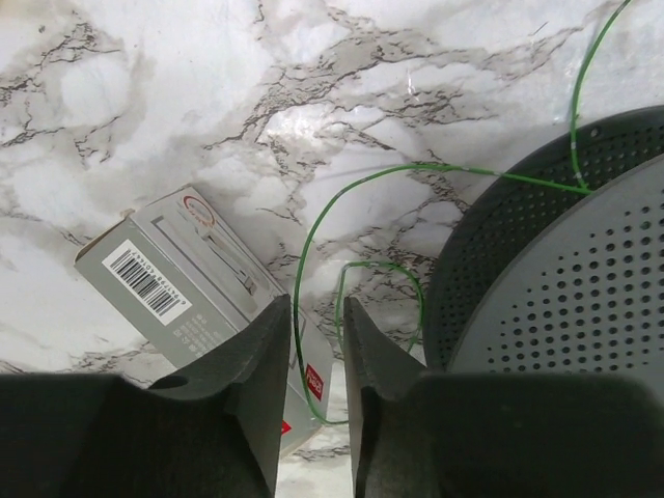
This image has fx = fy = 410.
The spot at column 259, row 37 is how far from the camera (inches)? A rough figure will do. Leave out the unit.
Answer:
7
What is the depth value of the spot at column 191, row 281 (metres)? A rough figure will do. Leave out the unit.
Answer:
0.15
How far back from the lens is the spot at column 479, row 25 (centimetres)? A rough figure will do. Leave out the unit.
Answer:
16
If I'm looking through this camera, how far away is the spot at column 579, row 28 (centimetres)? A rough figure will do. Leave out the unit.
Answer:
15
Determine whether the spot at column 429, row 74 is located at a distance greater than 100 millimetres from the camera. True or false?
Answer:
true
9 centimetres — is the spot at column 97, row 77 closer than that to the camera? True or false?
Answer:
false
